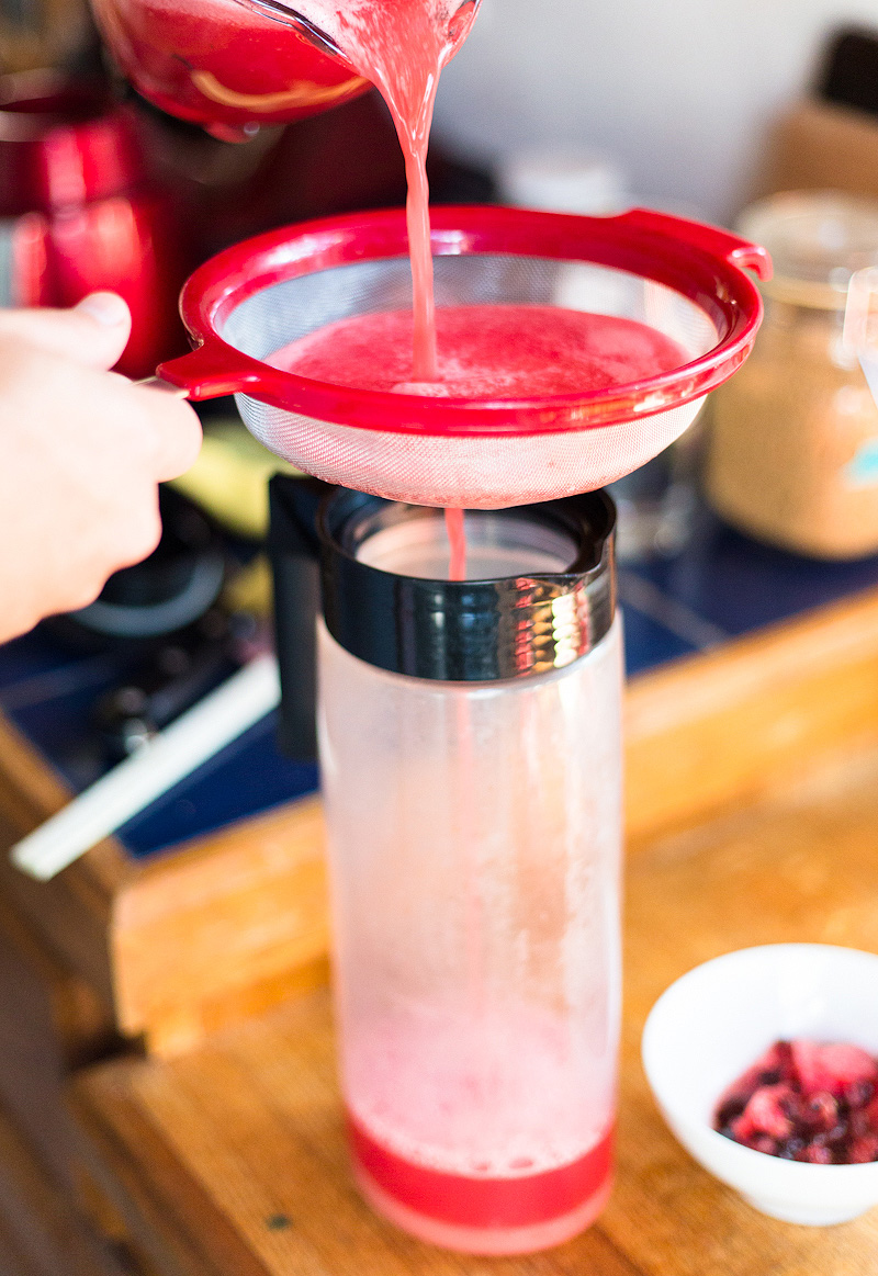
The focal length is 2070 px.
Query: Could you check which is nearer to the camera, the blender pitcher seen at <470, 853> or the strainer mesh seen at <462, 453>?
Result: strainer mesh
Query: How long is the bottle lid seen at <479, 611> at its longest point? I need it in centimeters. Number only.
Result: 9.8
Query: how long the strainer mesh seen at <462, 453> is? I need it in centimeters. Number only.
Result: 14.3
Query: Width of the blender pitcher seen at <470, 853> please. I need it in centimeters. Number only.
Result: 10.3
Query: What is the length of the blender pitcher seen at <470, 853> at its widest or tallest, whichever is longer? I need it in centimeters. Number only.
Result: 26.4
